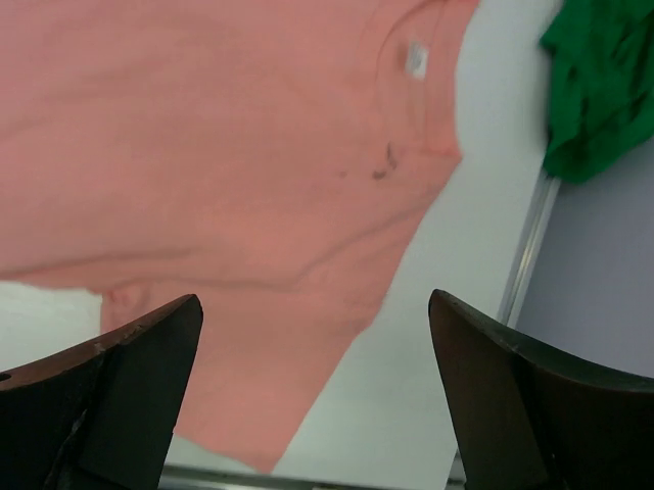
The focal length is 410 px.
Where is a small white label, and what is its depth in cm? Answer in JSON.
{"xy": [419, 53], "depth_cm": 36.2}
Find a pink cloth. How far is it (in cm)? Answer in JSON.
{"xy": [243, 153], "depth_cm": 33.0}
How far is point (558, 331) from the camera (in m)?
0.39
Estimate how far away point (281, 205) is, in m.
0.34
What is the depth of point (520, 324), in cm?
43.3
